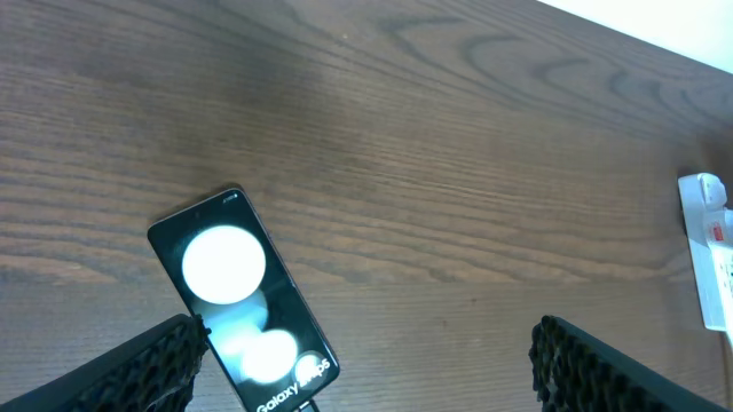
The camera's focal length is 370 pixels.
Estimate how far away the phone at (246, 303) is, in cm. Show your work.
Actual size ≈ 6.5 cm
Edges: (206, 326), (291, 279)
Size in the image = √((291 − 206)² + (326 − 279)²) = 97 px
Depth = focal length × actual size / size in the image = 370 × 6.5 / 97 = 24.8 cm
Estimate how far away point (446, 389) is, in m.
0.321
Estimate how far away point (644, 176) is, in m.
0.487
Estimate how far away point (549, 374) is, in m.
0.095
